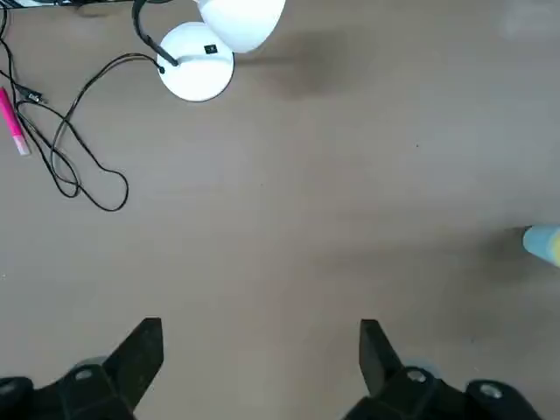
1. How far apart, point to point, are the spot at (437, 234) and the spot at (144, 269)?
[A] 38.7 centimeters [B] 56.8 centimeters
B
2. depth of the spot at (144, 269)
[A] 26.8 centimeters [B] 41.9 centimeters [C] 65.7 centimeters [D] 17.1 centimeters
C
3. Guess how far the spot at (138, 231) is from the lens.
[A] 65.1 centimeters [B] 127.6 centimeters
A
4. Guess how far the spot at (110, 289) is from the lens.
[A] 66.1 centimeters [B] 113.8 centimeters
A
5. How far is the spot at (131, 81) from me, looking through this camera?
[A] 232.8 centimeters [B] 120.6 centimeters [C] 62.5 centimeters [D] 449.6 centimeters
C
